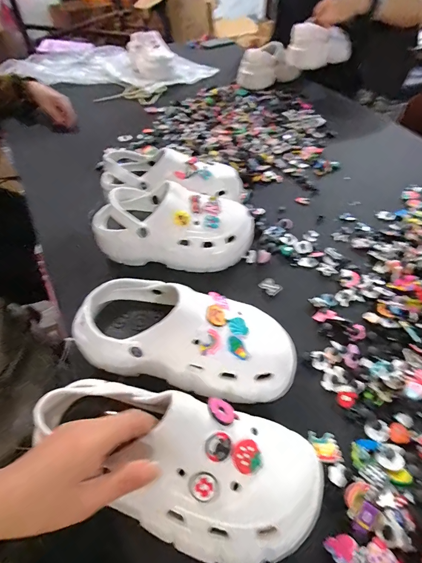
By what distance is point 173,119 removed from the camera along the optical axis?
2.843ft

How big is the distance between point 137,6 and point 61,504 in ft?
7.54

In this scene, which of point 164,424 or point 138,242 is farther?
point 138,242

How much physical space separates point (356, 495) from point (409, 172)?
673 millimetres

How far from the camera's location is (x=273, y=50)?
0.99 metres

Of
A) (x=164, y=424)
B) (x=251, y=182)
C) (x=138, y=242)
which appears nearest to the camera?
(x=164, y=424)

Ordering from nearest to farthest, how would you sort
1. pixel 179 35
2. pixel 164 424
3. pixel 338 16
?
pixel 164 424 → pixel 338 16 → pixel 179 35

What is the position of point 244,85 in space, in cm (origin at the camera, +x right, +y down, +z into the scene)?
(10.6, -61.8, 100.1)

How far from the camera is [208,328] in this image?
1.129 feet

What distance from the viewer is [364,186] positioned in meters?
0.70

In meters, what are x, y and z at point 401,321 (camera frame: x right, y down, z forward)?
(0.270, 0.057, 0.451)

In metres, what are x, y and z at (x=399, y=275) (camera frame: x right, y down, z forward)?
(0.301, -0.010, 0.510)

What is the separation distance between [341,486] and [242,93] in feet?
3.36

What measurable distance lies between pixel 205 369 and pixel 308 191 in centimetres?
48.9

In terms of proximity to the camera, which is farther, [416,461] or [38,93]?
[38,93]

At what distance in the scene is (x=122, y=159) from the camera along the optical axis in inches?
24.55

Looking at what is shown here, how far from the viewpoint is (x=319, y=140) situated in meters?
0.80

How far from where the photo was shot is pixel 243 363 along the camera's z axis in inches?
13.71

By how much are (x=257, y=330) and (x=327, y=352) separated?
130 millimetres

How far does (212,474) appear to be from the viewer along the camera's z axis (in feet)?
0.87

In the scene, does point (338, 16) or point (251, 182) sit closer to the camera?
point (251, 182)

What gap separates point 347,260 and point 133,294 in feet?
1.20

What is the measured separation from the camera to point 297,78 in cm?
105.4
